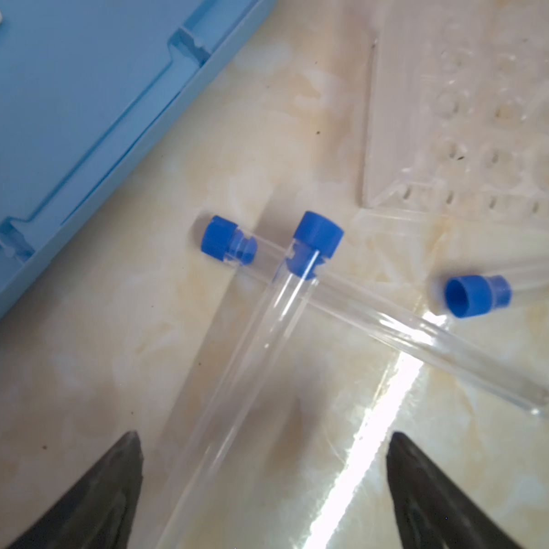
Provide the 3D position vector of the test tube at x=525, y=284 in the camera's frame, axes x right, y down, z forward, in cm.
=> (11.5, 0.5, 13.4)
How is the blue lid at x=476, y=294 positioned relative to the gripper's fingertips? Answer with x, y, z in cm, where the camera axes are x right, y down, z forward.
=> (8.4, -4.3, 2.5)
